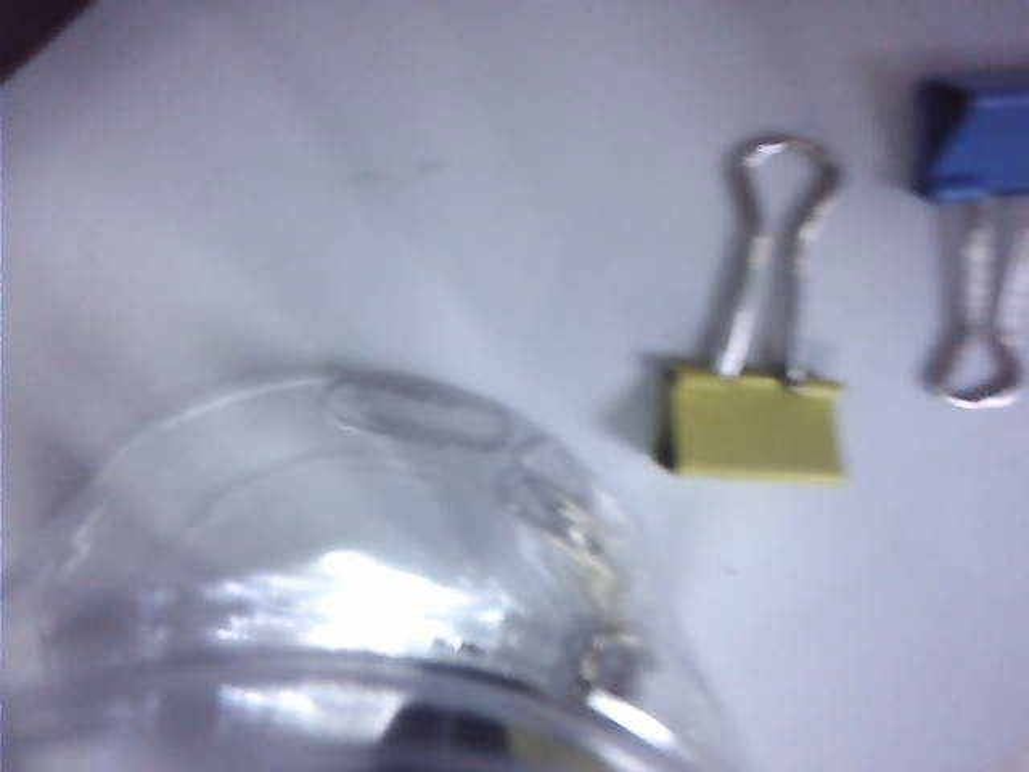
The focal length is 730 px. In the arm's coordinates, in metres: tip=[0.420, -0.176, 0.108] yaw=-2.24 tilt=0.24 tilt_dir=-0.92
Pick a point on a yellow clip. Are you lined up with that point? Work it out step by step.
Yellow clip: pixel (733, 422)
Going straight down, the gripper lands at: (462, 590)
Error right in the picture ≈ 0.039 m
Error up in the picture ≈ 0.030 m
Picture right, in the arm's axes = (cos(yaw), sin(yaw)) = (cos(-2.24), sin(-2.24)) = (-0.620, -0.784)
Picture up, in the arm's axes = (-sin(yaw), cos(yaw)) = (0.784, -0.620)
Move = error right · picture right + error up · picture up = 0.039 · (-0.620, -0.784) + 0.030 · (0.784, -0.620) = (-0.001, -0.049) m
Target = tip + move = (0.420, -0.176) + (-0.001, -0.049) = (0.419, -0.225) m
Length of the move = √((-0.001)² + (-0.049)²) = 0.049 m
Lined up (within 0.02 m)? 0.049 ≥ 0.02, so no
